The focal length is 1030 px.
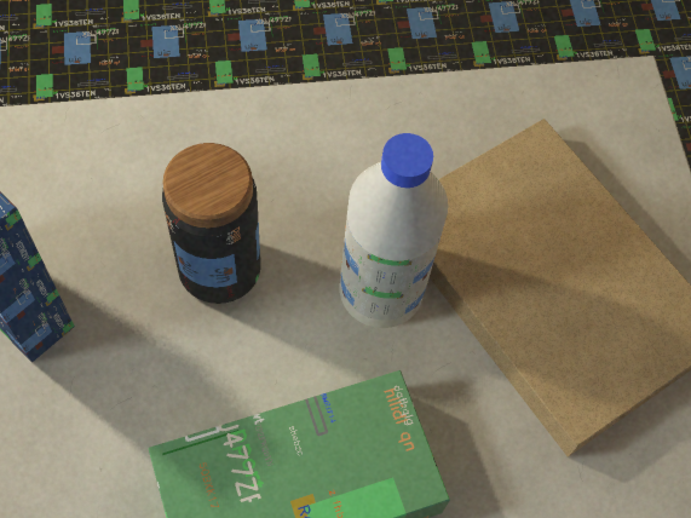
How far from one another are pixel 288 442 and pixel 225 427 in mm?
43

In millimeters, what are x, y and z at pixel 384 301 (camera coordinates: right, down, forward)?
(27, 30, 719)

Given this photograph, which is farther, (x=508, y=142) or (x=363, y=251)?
(x=508, y=142)

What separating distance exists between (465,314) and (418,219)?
0.14m

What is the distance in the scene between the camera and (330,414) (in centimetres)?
68.9

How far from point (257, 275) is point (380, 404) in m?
0.14

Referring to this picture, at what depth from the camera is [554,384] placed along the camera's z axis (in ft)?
2.36

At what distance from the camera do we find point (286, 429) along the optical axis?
26.88 inches

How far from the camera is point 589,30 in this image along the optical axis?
1.94m

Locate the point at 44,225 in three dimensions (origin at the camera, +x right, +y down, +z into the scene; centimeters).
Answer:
(-22.9, -2.5, 78.5)

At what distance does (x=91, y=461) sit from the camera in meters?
0.71

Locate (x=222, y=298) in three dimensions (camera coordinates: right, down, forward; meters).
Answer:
(-0.090, 0.029, 0.750)

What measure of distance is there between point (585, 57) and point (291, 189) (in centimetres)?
125.0

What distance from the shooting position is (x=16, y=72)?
183.7cm

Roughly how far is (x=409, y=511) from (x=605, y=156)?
34.6 cm

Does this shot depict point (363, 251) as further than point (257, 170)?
No

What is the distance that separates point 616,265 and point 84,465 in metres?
0.41

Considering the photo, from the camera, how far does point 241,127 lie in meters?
0.83

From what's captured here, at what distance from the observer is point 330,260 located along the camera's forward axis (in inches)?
30.88

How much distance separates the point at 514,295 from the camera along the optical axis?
749 mm
